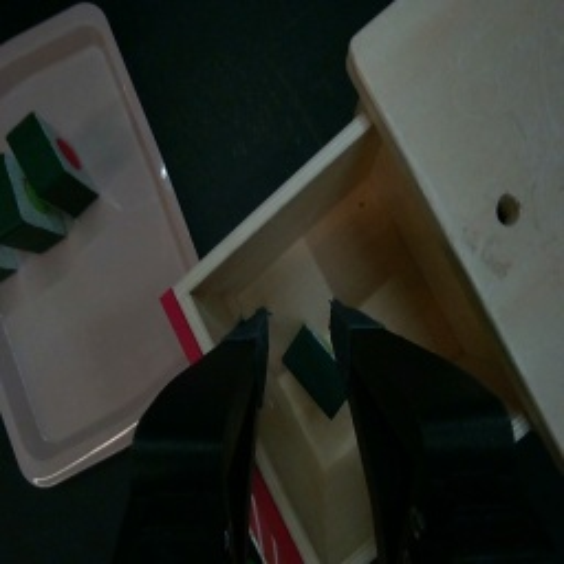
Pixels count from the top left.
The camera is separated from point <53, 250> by 0.22m.
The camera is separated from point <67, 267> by 0.22m.
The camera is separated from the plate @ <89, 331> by 0.21m.
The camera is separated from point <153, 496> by 0.07m.
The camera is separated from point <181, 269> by 0.22m.
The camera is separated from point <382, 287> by 0.21m.
